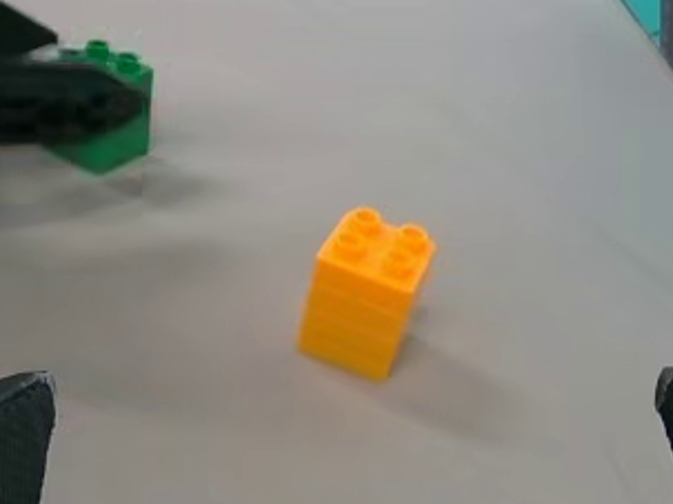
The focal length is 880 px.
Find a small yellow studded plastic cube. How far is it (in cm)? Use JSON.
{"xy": [369, 267], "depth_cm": 25.2}
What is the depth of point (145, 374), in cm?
25.0
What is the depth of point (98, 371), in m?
0.247
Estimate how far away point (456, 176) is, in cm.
37.5
